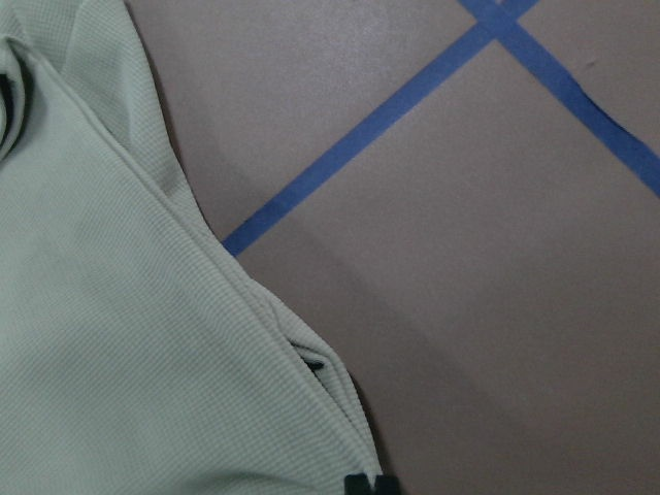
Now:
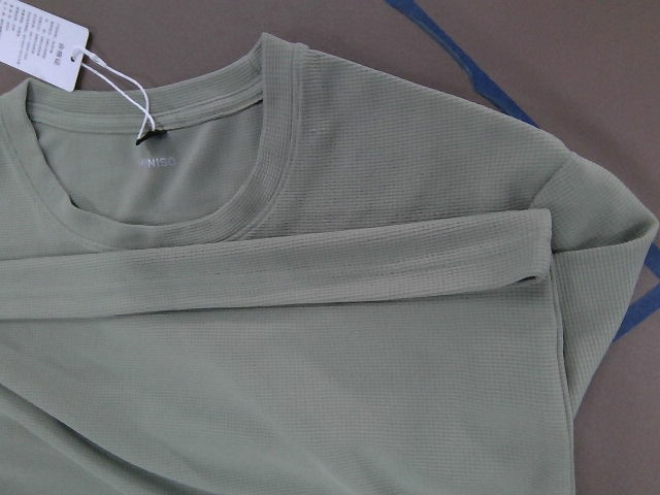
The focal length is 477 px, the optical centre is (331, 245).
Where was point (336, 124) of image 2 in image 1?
out of view
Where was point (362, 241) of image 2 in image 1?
out of view
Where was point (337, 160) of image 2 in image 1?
out of view
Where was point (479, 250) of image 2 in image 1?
out of view
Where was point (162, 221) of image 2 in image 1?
out of view
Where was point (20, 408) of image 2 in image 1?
out of view
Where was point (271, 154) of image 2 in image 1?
out of view
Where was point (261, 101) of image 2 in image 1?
out of view
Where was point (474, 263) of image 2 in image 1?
out of view
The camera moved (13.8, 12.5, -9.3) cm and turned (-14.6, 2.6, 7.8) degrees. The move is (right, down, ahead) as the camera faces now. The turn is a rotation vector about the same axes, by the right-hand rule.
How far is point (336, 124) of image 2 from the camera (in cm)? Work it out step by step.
Same point in image 1: out of view, so can't triangulate
Depth: about 26.6 cm
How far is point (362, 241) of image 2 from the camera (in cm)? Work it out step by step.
Same point in image 1: out of view, so can't triangulate
Depth: about 27.2 cm
